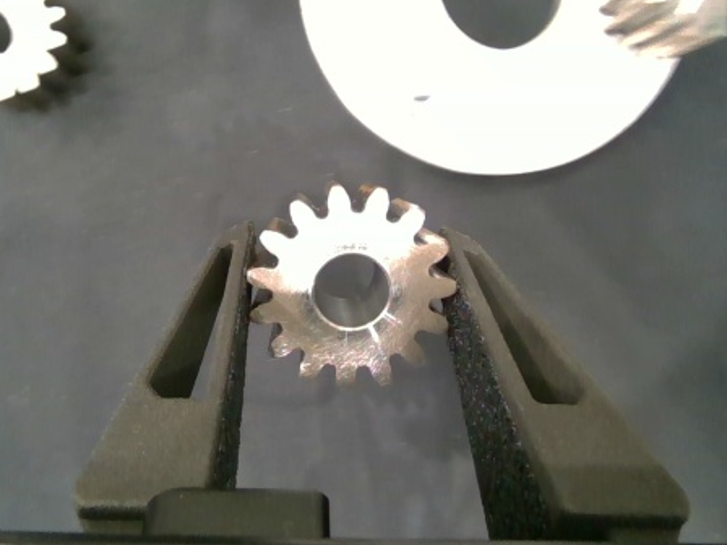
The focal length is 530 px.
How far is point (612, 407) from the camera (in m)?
0.07
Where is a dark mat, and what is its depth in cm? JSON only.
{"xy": [25, 260], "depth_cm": 19.0}
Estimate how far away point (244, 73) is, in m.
0.19
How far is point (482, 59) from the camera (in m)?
0.18
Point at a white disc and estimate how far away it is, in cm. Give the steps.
Location: (494, 88)
Edge pixels: (323, 71), (672, 71)
Apparent span = 672 - 323 = 349 px
Real span ~ 12.4 cm
Depth = focal length * real span / apparent span = 530 * 12.4 / 349 = 18.8 cm
